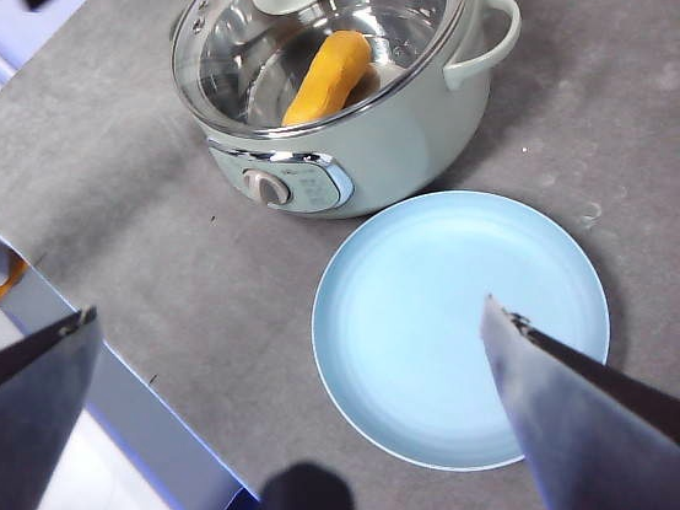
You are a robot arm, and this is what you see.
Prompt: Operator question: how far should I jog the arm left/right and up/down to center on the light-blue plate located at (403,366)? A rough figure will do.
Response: 8 cm to the right; 18 cm down

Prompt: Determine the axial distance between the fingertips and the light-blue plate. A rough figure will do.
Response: Around 22 cm

